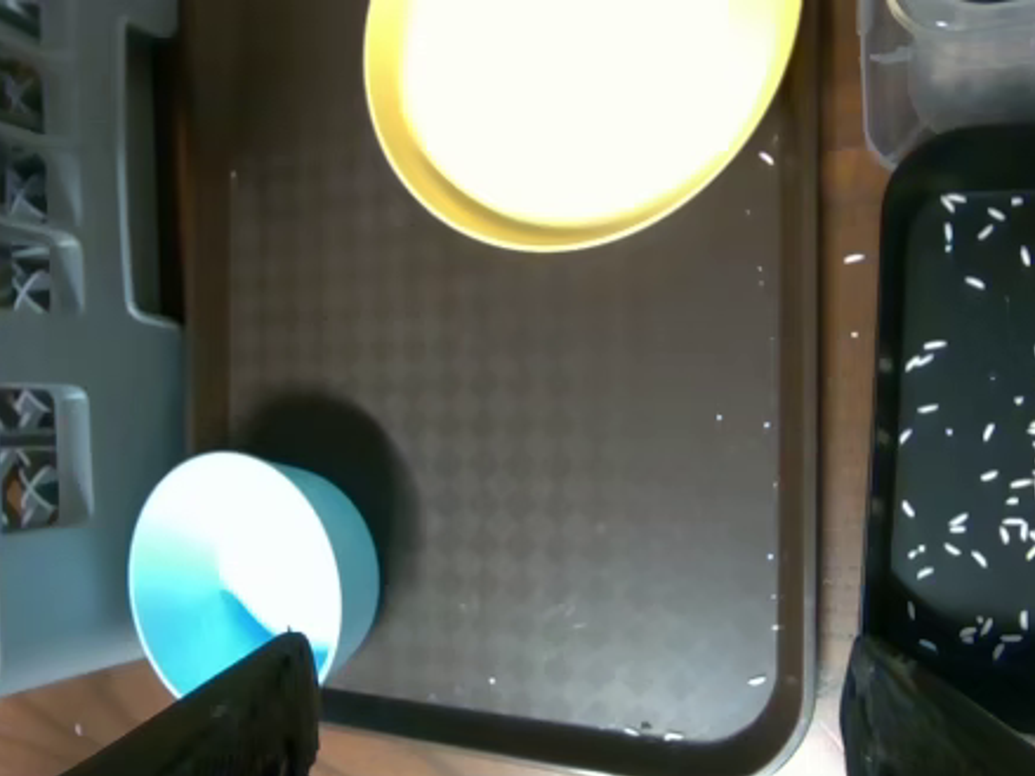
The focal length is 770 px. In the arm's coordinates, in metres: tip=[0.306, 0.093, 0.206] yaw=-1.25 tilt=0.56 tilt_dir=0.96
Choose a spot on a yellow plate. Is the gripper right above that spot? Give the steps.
Yellow plate: pixel (564, 109)
Where the gripper would land: (769, 519)
Gap right in the picture ~ -0.083 m
Gap up in the picture ~ 0.168 m
Picture right, in the arm's axes = (cos(yaw), sin(yaw)) = (cos(-1.25), sin(-1.25)) = (0.315, -0.949)
Picture up, in the arm's axes = (-sin(yaw), cos(yaw)) = (0.949, 0.315)
Move = gap right * picture right + gap up * picture up = -0.083 * (0.315, -0.949) + 0.168 * (0.949, 0.315) = (0.133, 0.132) m
New position = tip + move = (0.306, 0.093) + (0.133, 0.132) = (0.439, 0.225) m
Distance to move = sqrt(0.133**2 + 0.132**2) = 0.187 m
Lined up (within 0.02 m)? 0.187 >= 0.02, so no
